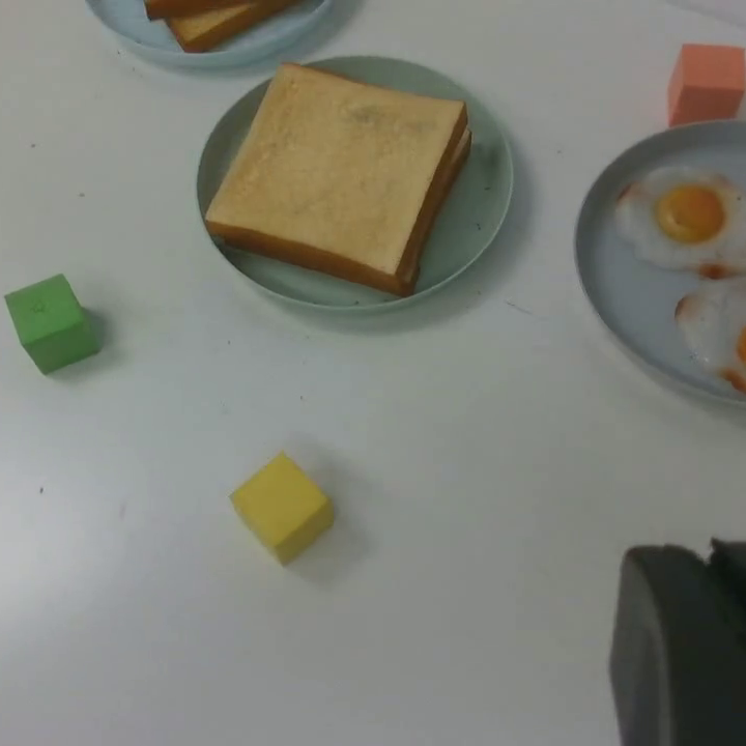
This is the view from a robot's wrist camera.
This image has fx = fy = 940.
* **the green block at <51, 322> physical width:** 3.8 cm
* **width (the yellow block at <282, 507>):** 4.6 cm
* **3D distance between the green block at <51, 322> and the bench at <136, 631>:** 17.2 cm
